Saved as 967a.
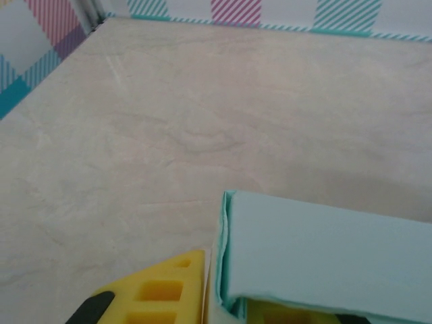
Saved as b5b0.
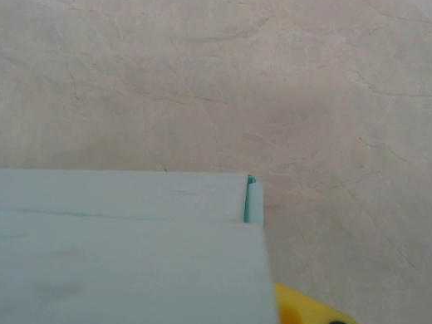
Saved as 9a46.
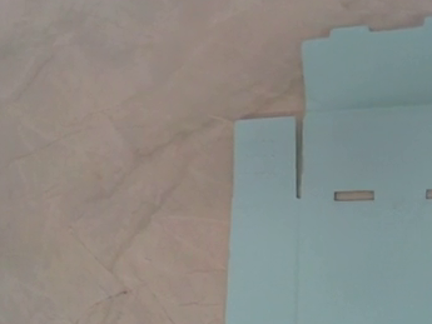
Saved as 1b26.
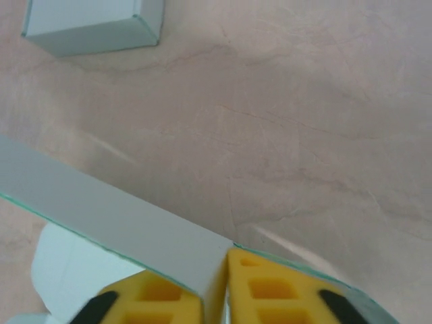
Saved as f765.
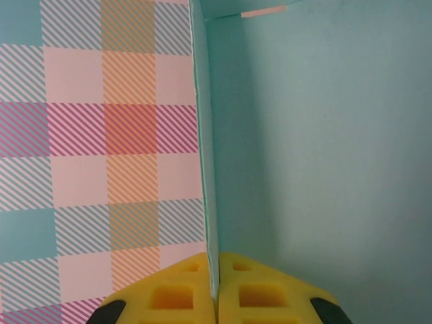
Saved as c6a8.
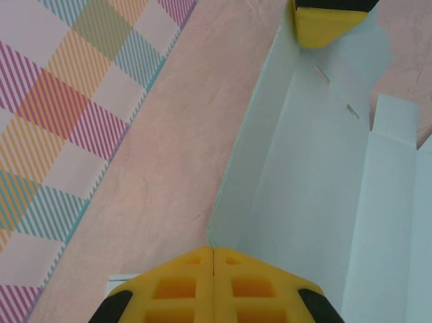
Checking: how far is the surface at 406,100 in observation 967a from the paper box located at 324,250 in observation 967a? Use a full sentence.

The distance of the surface at 406,100 in observation 967a from the paper box located at 324,250 in observation 967a is about 33.2 centimeters.

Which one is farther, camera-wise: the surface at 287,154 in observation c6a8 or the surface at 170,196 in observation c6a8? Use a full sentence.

Of the surface at 287,154 in observation c6a8 and the surface at 170,196 in observation c6a8, the one with the larger depth is the surface at 170,196 in observation c6a8.

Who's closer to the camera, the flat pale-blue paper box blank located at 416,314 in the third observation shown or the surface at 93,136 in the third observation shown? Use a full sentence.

Between the surface at 93,136 in the third observation shown and the flat pale-blue paper box blank located at 416,314 in the third observation shown, the nearer to the camera turns out to be the flat pale-blue paper box blank located at 416,314 in the third observation shown.

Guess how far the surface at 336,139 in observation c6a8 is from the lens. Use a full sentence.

The camera sees the surface at 336,139 in observation c6a8 at a depth of 19.3 centimeters.

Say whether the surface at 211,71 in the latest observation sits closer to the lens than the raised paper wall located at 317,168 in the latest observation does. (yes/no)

no

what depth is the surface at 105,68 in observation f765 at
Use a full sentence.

Measured from the camera, the surface at 105,68 in observation f765 is 47.6 centimeters away.

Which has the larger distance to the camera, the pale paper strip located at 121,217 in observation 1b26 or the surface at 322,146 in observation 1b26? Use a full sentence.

When the pale paper strip located at 121,217 in observation 1b26 and the surface at 322,146 in observation 1b26 are compared by camera distance, the farther is the surface at 322,146 in observation 1b26.

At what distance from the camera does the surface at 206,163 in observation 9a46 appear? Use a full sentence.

The surface at 206,163 in observation 9a46 has a depth from the camera of 28.6 centimeters.

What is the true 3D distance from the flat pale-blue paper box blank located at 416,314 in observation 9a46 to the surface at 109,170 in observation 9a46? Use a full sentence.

The flat pale-blue paper box blank located at 416,314 in observation 9a46 and the surface at 109,170 in observation 9a46 are 19.4 centimeters apart.

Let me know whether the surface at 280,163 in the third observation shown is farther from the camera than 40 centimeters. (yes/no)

no

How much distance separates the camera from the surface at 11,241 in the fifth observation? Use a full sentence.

The surface at 11,241 in the fifth observation sits 46.6 centimeters from the camera.

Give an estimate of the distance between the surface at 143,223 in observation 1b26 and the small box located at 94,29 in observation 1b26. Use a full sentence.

The Euclidean distance from the surface at 143,223 in observation 1b26 to the small box located at 94,29 in observation 1b26 measures 26.5 centimeters.

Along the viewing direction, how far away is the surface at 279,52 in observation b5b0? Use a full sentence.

Relative to the camera, the surface at 279,52 in observation b5b0 sits at a depth of 23.0 centimeters.

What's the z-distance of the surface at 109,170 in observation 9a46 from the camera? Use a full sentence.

The image puts the surface at 109,170 in observation 9a46 at a depth of 30.9 centimeters.

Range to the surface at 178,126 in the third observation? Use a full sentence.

From the lens, the surface at 178,126 in the third observation is about 29.9 centimeters away.

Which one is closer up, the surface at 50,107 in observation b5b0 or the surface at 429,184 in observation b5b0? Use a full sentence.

In the comparison between the surface at 50,107 in observation b5b0 and the surface at 429,184 in observation b5b0, the closer to the camera is the surface at 429,184 in observation b5b0.

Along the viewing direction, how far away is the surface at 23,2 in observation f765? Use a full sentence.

From the lens, the surface at 23,2 in observation f765 is about 43.3 centimeters away.

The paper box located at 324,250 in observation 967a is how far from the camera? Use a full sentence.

Measured from the camera, the paper box located at 324,250 in observation 967a is 6.3 centimeters away.

